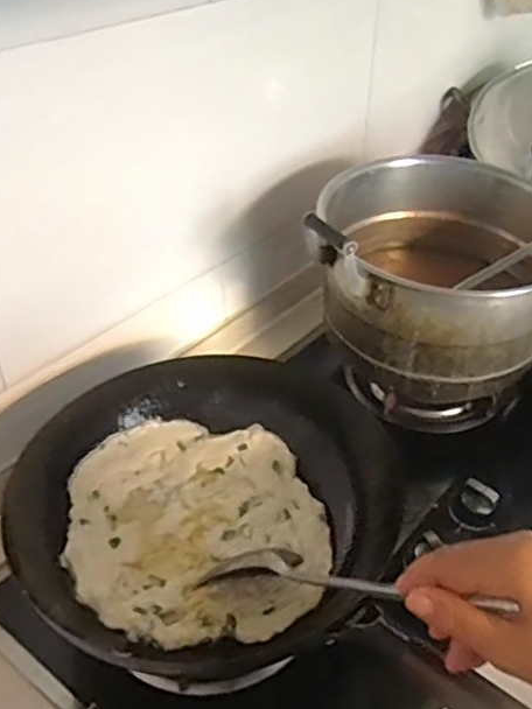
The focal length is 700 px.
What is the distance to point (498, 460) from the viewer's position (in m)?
0.832

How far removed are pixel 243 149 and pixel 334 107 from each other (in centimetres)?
15.8

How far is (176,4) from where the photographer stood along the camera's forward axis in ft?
2.264

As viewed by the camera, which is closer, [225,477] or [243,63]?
[225,477]

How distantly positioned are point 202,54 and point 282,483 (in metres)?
0.470

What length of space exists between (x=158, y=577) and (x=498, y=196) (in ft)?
1.879

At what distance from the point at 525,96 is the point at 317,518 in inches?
33.87

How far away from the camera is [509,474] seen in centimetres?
82.4

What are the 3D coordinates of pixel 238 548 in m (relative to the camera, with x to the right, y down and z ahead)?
(-0.022, 0.176, 0.641)

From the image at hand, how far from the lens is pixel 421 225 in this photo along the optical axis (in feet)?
2.939

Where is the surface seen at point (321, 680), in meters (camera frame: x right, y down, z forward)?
(0.049, 0.276, 0.592)

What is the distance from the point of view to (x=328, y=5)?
2.850 feet

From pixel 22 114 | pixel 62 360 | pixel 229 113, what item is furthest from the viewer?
pixel 229 113

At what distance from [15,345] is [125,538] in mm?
221

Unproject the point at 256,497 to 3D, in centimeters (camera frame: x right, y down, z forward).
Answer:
(-0.7, 13.7, 67.9)

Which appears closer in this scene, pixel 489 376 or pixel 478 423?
pixel 489 376

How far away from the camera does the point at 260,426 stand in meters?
0.731

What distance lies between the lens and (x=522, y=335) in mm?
732

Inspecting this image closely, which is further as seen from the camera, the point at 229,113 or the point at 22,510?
the point at 229,113

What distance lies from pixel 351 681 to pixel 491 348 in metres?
0.354

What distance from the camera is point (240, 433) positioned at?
730mm

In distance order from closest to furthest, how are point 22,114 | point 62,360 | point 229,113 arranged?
point 22,114
point 62,360
point 229,113

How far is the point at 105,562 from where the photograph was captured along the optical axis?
0.625m
